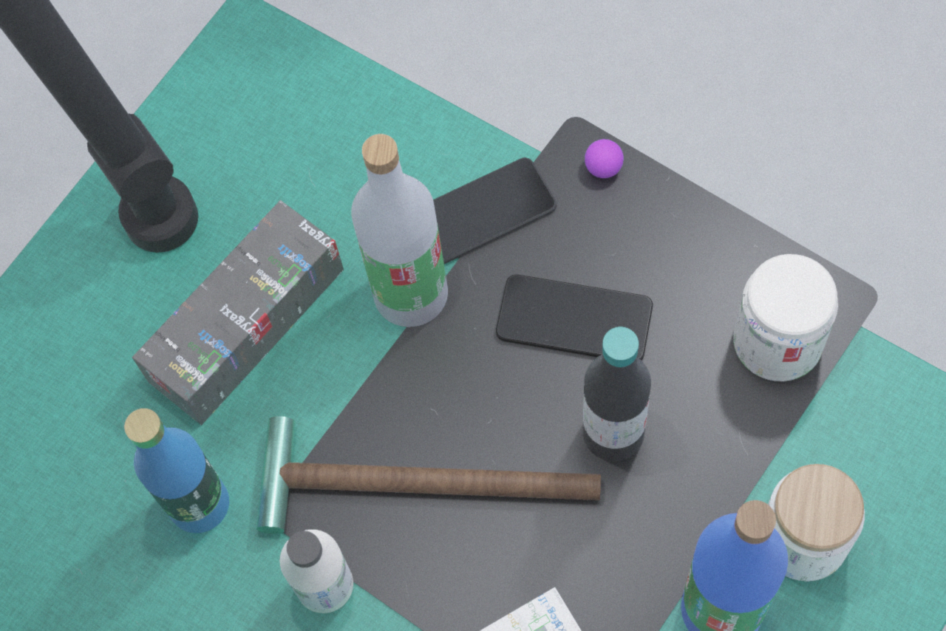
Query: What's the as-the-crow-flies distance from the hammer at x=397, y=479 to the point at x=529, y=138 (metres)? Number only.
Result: 1.11
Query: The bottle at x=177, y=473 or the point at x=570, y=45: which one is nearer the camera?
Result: bottle at x=177, y=473
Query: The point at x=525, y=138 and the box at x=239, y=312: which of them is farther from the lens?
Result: point at x=525, y=138
